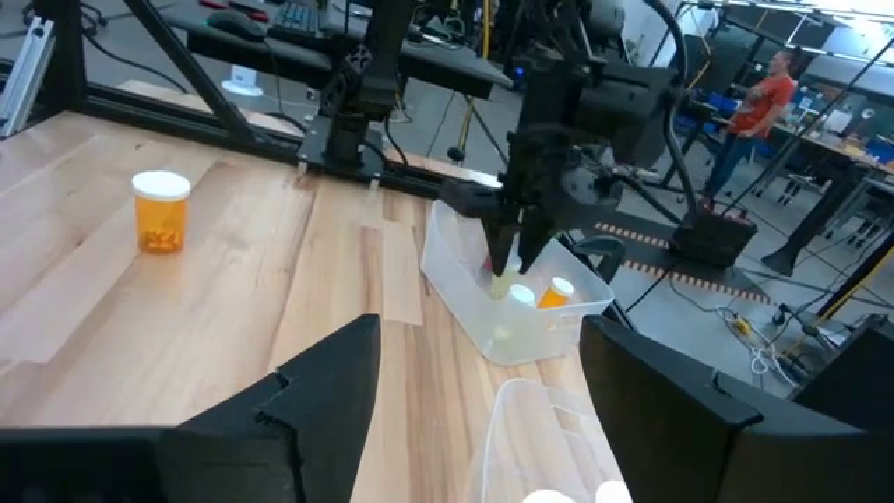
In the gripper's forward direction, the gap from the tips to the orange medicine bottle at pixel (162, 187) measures 0.293 metres.
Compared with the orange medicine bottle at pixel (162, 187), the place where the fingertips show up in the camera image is lower.
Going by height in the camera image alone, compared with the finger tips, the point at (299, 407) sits lower.
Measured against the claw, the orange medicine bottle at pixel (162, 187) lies left.
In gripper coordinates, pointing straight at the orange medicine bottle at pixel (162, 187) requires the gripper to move down.
